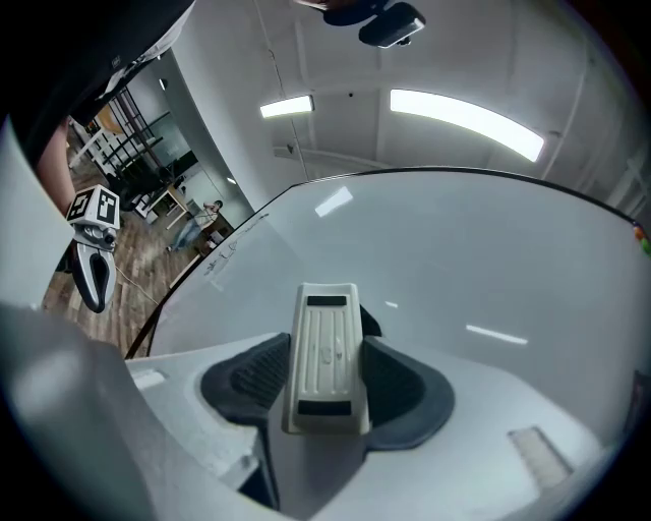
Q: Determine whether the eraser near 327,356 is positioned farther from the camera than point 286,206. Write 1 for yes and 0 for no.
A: 0
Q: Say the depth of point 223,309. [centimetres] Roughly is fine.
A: about 24 centimetres
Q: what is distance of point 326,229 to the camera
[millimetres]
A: about 285 millimetres
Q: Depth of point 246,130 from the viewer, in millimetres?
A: about 2704 millimetres
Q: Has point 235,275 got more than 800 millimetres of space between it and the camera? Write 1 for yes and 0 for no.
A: 0
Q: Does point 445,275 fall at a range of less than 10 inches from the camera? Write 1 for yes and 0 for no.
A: 1
